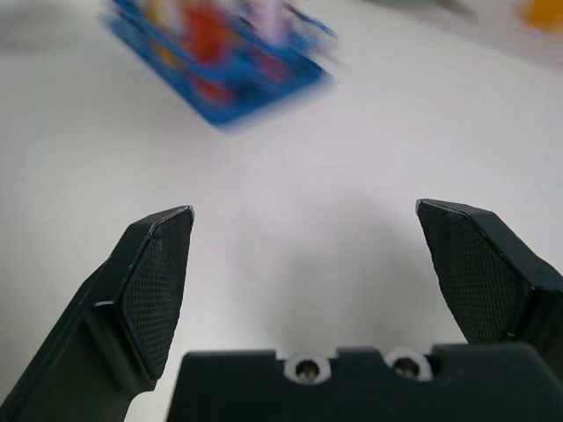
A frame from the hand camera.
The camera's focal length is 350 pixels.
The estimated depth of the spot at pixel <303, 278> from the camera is 183 mm.
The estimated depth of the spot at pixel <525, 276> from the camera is 61 mm.
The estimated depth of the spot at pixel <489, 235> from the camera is 71 mm.
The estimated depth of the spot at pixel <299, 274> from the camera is 184 mm.
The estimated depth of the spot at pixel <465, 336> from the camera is 78 mm.
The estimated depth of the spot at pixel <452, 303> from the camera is 85 mm.
